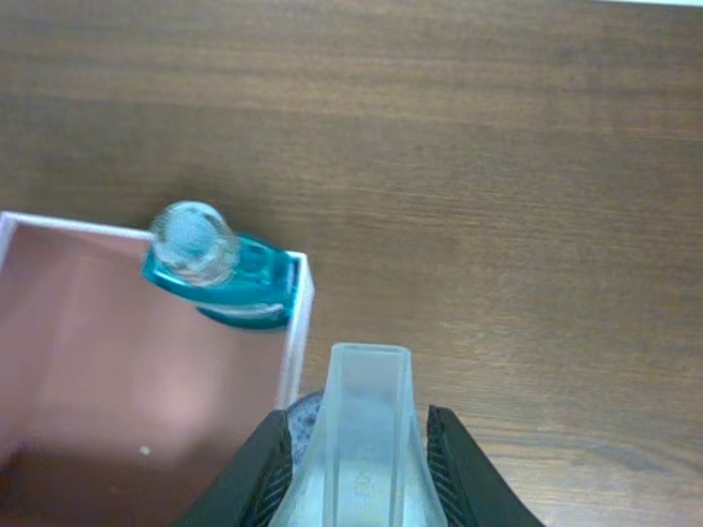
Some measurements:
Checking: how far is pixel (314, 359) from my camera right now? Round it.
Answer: Along the camera's viewing axis, pixel (314, 359) is 36 centimetres out.
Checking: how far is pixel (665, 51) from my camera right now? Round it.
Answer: Along the camera's viewing axis, pixel (665, 51) is 45 centimetres out.
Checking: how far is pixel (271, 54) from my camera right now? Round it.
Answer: Along the camera's viewing axis, pixel (271, 54) is 44 centimetres out.
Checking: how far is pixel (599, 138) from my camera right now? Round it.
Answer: Along the camera's viewing axis, pixel (599, 138) is 42 centimetres out.
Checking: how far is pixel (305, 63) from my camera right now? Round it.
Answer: Along the camera's viewing axis, pixel (305, 63) is 43 centimetres out.
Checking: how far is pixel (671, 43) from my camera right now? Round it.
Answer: Along the camera's viewing axis, pixel (671, 43) is 45 centimetres out.
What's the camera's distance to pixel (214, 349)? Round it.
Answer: In camera coordinates, pixel (214, 349) has a depth of 36 centimetres.
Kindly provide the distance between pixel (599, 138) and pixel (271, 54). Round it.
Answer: The distance of pixel (599, 138) from pixel (271, 54) is about 30 centimetres.
